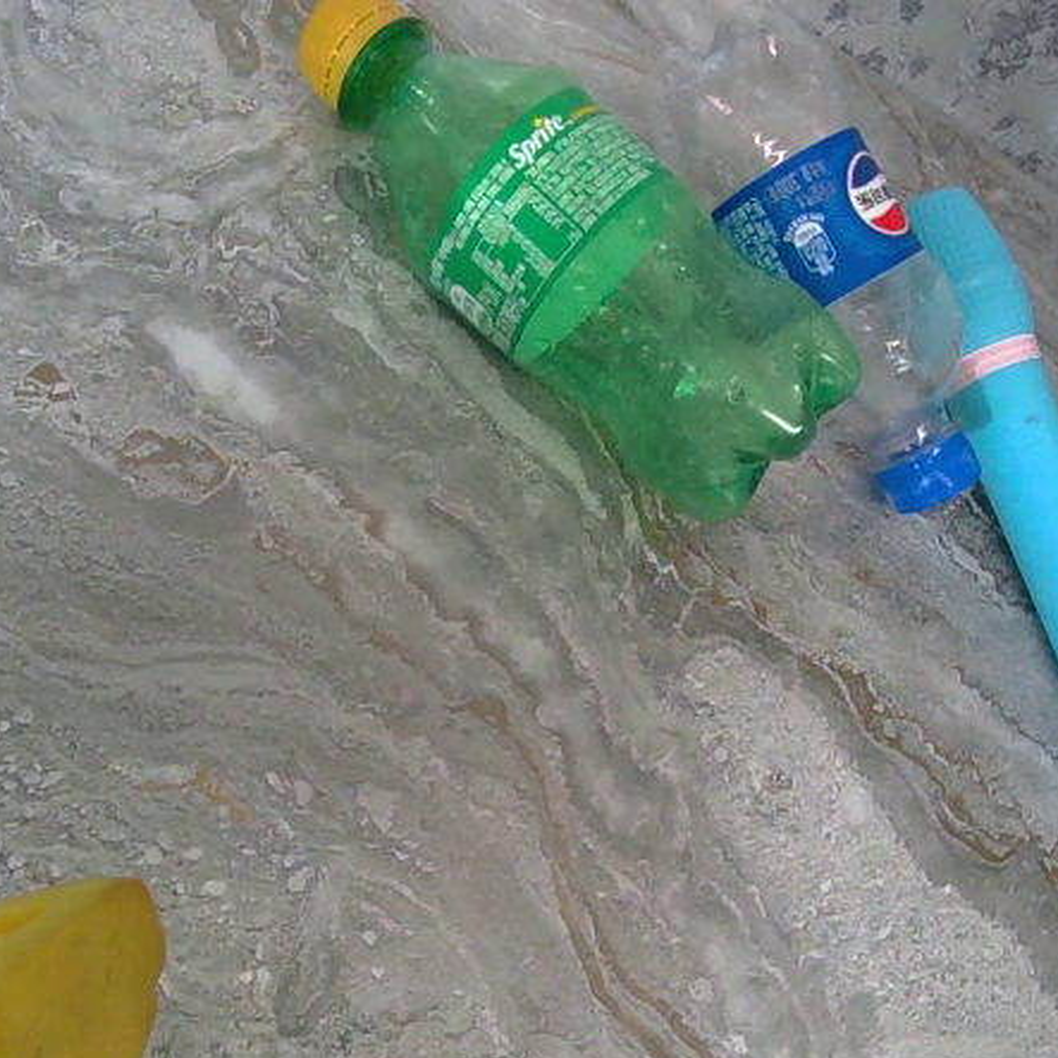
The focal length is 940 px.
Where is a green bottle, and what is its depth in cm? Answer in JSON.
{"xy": [600, 263], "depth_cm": 21.2}
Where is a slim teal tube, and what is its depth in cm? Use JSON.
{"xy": [1042, 478], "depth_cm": 32.0}
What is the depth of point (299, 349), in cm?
22.4
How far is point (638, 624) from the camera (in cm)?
24.7
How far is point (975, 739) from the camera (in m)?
0.299
